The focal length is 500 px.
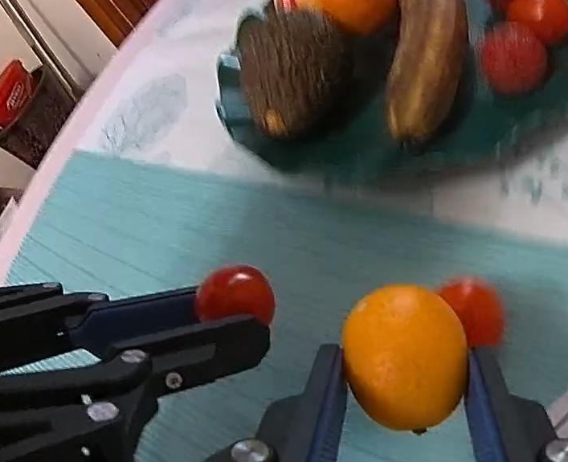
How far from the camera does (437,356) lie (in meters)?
0.10

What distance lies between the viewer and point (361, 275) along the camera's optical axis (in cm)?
21.4

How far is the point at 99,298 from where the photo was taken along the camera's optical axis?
173 millimetres

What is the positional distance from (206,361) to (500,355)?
108 millimetres

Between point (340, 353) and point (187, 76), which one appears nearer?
point (340, 353)

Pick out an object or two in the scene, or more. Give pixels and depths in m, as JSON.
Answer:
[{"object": "tomato", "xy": [236, 293], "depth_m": 0.165}]

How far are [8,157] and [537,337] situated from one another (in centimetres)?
157.3

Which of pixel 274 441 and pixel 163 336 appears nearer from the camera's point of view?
pixel 274 441

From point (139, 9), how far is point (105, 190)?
1011mm

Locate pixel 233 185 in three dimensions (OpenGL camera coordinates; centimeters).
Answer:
(-3.0, 2.6, -28.2)

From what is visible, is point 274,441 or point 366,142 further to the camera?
point 366,142

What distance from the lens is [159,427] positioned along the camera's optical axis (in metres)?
0.23

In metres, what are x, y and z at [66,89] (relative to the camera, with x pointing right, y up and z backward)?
(-0.671, 0.407, -1.331)

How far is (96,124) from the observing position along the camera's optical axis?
1.370 feet

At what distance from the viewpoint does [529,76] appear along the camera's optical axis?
0.20 metres

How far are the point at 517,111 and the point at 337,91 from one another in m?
0.09

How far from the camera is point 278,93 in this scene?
9.14 inches

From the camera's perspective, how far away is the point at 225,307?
0.17 metres
